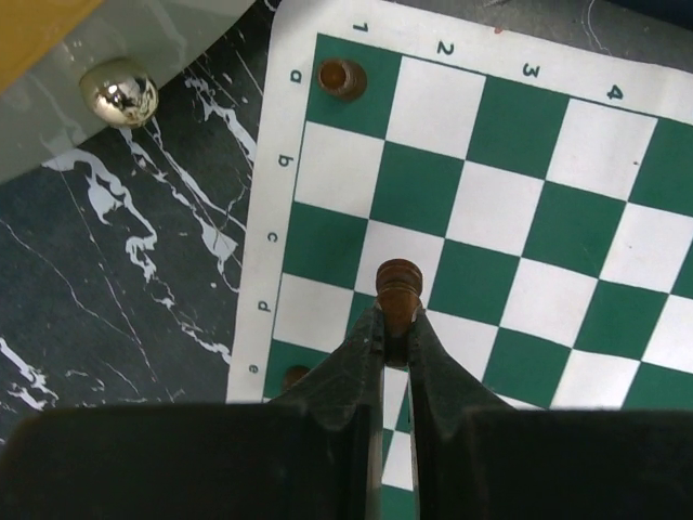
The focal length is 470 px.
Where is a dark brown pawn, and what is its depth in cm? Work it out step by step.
Location: (340, 75)
Edges: (342, 59), (342, 99)
Apparent span = 99 - 59 = 40 px
True span ≈ 1.4 cm
Distance = focal length · true span / apparent span = 470 · 1.4 / 40 = 16.4 cm
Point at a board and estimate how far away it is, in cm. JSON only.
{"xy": [620, 205], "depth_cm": 20.9}
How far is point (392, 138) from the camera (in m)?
0.209
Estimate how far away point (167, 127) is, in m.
0.217
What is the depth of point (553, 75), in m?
0.196
